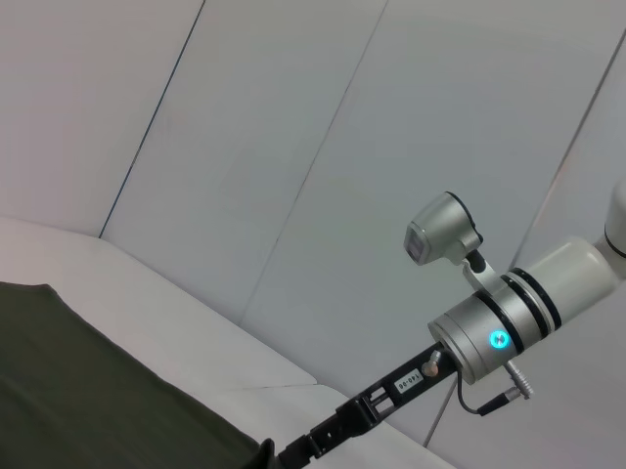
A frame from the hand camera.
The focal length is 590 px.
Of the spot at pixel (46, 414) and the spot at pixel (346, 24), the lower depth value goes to the spot at pixel (46, 414).
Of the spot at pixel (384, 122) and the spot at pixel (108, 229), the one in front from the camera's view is the spot at pixel (384, 122).
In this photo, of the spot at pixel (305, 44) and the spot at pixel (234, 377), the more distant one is the spot at pixel (305, 44).
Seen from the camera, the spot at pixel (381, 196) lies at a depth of 96 centimeters.
